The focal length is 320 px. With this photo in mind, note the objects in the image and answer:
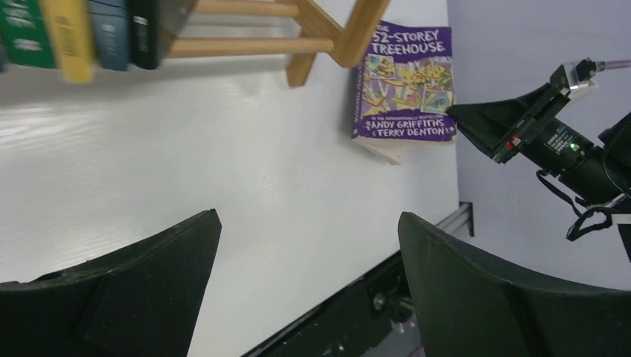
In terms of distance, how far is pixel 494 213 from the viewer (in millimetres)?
766

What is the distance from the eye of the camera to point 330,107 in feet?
1.555

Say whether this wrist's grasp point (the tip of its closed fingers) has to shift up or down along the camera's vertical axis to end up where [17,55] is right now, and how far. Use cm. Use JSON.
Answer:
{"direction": "up", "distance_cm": 8.1}

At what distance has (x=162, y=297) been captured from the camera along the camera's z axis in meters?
0.096

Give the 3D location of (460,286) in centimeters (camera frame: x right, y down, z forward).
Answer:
(3.6, 2.7, 8.3)

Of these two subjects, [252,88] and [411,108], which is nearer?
[252,88]

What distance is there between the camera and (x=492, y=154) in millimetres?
416

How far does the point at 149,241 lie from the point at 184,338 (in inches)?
1.45

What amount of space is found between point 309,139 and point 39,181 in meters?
0.294

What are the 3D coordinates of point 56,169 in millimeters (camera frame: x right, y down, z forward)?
(-225, -10, 272)

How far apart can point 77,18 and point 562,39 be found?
71.9cm

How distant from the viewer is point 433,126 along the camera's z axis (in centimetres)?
43.6

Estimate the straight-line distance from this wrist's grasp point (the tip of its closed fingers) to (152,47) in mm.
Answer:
151

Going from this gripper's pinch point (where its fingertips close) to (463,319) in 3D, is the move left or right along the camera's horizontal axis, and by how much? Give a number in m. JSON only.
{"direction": "right", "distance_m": 0.041}

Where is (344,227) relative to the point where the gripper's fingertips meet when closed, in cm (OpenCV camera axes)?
(4.3, 5.5, 36.1)

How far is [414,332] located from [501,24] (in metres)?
0.653

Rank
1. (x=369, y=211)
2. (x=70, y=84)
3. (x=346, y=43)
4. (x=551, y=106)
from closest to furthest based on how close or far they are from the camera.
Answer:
(x=70, y=84)
(x=346, y=43)
(x=551, y=106)
(x=369, y=211)

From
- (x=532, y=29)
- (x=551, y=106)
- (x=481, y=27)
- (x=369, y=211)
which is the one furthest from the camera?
(x=481, y=27)

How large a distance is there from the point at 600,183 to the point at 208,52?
438 millimetres

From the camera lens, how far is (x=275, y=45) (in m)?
0.298

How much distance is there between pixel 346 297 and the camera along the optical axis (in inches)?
20.50

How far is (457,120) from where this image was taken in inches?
16.92

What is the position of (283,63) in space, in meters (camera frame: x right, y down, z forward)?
(-0.047, -0.153, 0.414)

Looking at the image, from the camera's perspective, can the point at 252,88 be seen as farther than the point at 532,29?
No

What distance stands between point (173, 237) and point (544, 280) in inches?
4.11

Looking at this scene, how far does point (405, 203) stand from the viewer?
0.621 metres

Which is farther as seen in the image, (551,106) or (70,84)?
(551,106)
